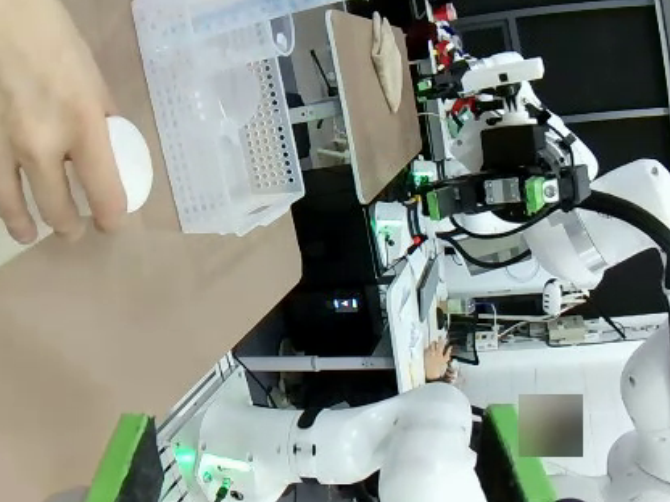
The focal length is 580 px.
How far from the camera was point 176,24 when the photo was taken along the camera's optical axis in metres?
0.552

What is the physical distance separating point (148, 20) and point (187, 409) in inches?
21.23

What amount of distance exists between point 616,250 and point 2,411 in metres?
0.612

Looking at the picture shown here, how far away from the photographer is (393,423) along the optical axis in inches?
31.10

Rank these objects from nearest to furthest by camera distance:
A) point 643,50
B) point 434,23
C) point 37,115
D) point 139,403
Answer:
point 37,115 < point 139,403 < point 434,23 < point 643,50

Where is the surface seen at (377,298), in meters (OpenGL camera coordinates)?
(0.210, -0.232, -2.847)

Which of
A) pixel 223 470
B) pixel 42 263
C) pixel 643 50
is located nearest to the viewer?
pixel 42 263

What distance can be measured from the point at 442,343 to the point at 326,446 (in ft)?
5.392

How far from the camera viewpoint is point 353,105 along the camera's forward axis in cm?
174.9

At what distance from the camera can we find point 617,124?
4.293 metres

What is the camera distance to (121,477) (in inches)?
4.80

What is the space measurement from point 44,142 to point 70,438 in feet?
0.930

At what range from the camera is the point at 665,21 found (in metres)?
3.862

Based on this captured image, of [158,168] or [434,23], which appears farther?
[434,23]

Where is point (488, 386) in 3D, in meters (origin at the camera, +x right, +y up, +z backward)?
(1.187, -1.042, -4.300)

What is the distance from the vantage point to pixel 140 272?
556 mm

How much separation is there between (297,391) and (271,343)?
0.849 feet

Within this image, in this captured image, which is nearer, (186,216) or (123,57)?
(123,57)

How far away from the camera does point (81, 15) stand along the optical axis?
1.602 feet

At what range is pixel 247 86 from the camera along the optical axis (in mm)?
753

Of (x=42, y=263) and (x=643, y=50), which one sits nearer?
(x=42, y=263)

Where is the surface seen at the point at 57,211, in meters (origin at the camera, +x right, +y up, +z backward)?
(-0.147, 0.022, -0.285)

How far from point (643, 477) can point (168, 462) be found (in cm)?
65.3
